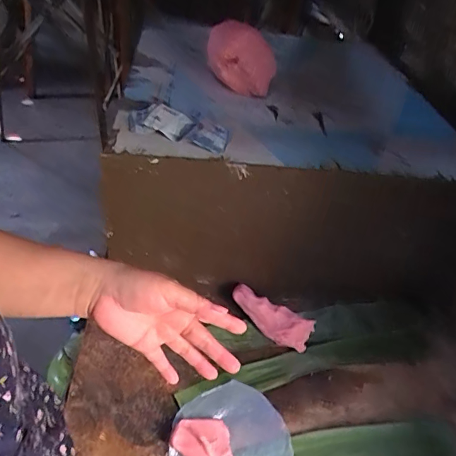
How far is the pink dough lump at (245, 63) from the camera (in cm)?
72.8
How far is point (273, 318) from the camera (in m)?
0.632
